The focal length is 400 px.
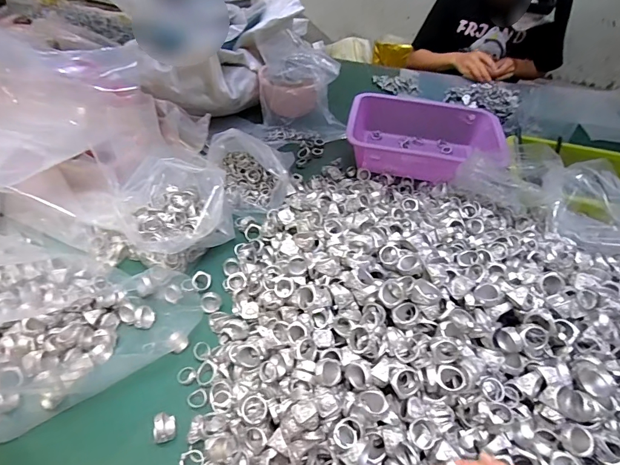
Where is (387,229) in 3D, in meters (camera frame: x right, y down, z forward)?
(0.100, -0.004, 0.510)

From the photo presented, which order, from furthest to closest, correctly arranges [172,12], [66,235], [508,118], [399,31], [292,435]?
[399,31], [508,118], [172,12], [66,235], [292,435]

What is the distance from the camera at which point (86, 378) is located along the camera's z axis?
1.472 feet

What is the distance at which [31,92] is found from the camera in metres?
0.667

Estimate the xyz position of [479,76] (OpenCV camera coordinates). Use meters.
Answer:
(0.500, -0.460, 1.173)

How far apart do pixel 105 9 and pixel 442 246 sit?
3.954ft

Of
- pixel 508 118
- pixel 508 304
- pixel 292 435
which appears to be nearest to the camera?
pixel 292 435

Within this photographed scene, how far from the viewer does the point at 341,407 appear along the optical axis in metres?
0.381

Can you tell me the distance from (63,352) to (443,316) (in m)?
0.426

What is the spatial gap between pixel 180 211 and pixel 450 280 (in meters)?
0.362

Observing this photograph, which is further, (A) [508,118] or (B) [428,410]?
(A) [508,118]

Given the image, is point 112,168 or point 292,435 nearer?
point 292,435

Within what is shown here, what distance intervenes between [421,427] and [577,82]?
94.52 inches

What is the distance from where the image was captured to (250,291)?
21.28 inches

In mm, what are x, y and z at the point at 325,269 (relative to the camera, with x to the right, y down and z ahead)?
(18, 42, 453)

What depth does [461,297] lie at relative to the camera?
0.417 m

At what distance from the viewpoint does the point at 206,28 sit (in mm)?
812

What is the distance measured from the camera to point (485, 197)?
66.6 cm

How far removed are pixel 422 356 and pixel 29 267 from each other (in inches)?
19.61

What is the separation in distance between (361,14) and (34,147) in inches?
74.65

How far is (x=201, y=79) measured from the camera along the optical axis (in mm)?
846

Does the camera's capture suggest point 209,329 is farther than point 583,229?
No

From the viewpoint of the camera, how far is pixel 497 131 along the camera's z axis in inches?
31.71
